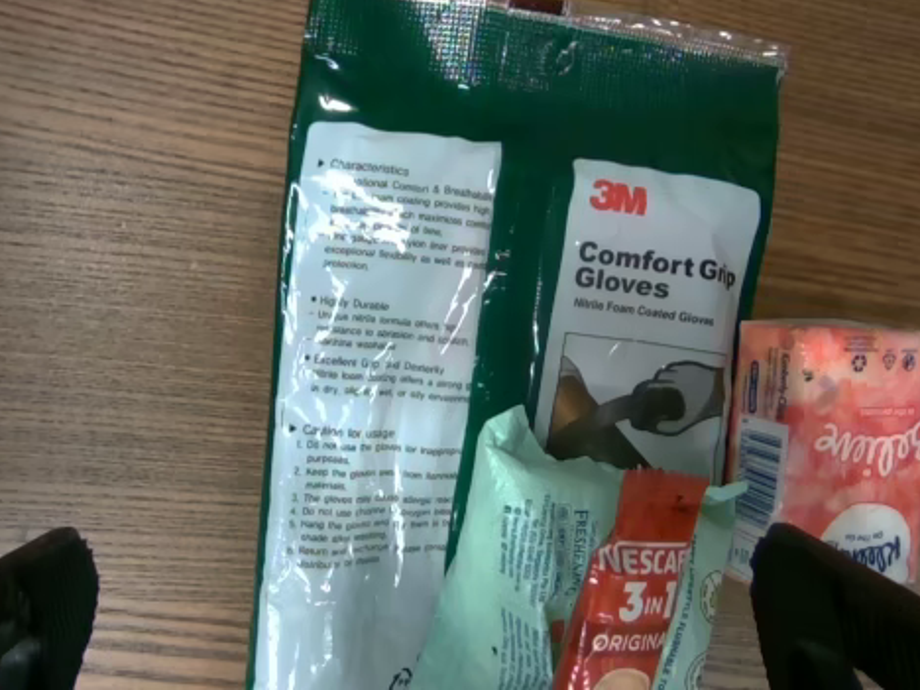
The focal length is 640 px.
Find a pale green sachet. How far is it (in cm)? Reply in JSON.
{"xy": [508, 553], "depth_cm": 14.0}
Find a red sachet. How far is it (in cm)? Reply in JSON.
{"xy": [633, 592], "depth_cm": 13.1}
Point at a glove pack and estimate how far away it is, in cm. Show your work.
Position in the image: (447, 278)
Endpoints: (277, 329), (728, 366)
Apparent size = √((728 - 277)² + (366 - 329)²) = 453 px
Physical size ≈ 12.4 cm
Distance from the camera = focal length × physical size / apparent size = 640 × 12.4 / 453 = 17.5 cm
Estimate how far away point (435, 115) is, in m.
0.168
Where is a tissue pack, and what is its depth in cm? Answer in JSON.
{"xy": [838, 445], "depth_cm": 16.7}
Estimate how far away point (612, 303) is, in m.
0.173
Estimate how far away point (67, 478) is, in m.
0.171
